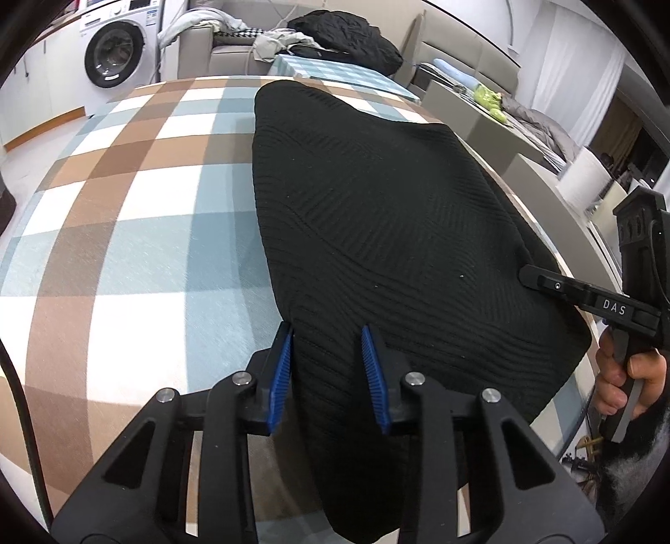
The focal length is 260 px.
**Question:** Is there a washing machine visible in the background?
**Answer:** Yes, a washing machine is visible in the background.

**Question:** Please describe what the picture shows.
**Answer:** The picture shows a black textured piece of fabric lying on a checked surface, with gripper jaws with blue pads in front of it, a hand holding a black device at the right, and a furnished room with a washing machine behind.

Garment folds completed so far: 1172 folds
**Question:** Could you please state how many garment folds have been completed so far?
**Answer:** A total of 1172 folds have been completed so far.

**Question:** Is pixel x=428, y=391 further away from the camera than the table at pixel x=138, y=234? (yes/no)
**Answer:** no

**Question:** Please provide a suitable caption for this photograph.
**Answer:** A gripper reaches toward dark fabric on a checked tablecloth.

